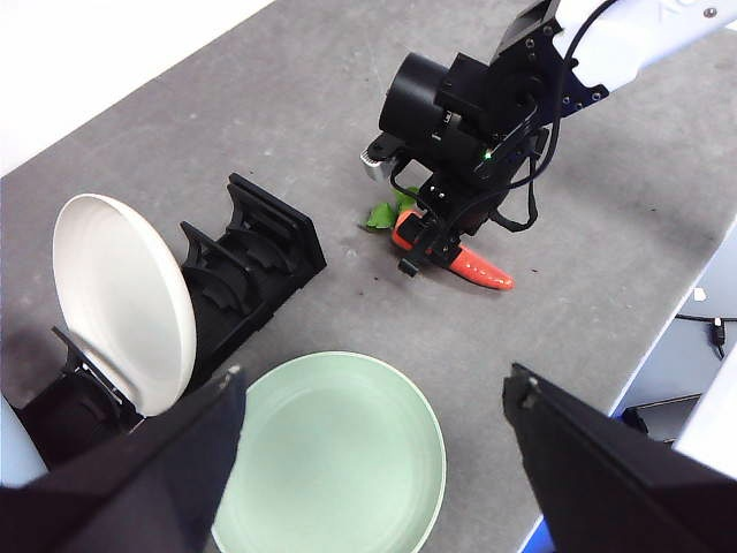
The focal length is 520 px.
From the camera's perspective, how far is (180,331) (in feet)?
1.34

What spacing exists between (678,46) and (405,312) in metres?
0.32

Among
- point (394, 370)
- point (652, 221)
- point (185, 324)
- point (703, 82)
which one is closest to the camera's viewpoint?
point (185, 324)

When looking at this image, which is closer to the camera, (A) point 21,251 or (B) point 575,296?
(B) point 575,296

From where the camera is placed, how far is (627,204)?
0.57 m

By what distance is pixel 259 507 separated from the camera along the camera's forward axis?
43.3 cm

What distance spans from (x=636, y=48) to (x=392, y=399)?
0.32 meters

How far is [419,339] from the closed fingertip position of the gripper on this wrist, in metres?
0.38

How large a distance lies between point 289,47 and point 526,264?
0.52 meters

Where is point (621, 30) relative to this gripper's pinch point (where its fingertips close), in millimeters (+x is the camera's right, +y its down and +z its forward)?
(147, -176, 184)

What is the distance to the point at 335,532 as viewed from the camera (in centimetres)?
41.7

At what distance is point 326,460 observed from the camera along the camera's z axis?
44.7 centimetres

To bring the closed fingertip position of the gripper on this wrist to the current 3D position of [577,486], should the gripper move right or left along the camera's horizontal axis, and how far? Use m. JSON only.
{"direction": "right", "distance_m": 0.037}

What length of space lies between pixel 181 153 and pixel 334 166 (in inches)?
8.33

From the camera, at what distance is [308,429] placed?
46.3cm

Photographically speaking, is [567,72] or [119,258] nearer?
[567,72]

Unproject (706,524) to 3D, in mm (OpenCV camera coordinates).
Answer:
(41, 31, 66)

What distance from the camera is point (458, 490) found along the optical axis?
42.8 centimetres

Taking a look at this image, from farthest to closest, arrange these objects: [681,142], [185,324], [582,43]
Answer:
[681,142]
[185,324]
[582,43]

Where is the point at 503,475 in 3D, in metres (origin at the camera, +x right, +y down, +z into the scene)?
(0.104, 0.162, 0.430)

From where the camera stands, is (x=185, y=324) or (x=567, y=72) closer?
(x=567, y=72)

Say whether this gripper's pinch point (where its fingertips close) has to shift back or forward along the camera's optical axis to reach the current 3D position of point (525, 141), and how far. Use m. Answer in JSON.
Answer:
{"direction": "forward", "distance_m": 0.256}

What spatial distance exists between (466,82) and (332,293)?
0.26 metres

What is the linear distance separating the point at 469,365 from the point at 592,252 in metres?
0.18

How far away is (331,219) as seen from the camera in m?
0.61

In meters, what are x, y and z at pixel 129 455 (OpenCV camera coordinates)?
(-0.041, 0.029, 0.086)

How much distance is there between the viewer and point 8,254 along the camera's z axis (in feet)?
2.07
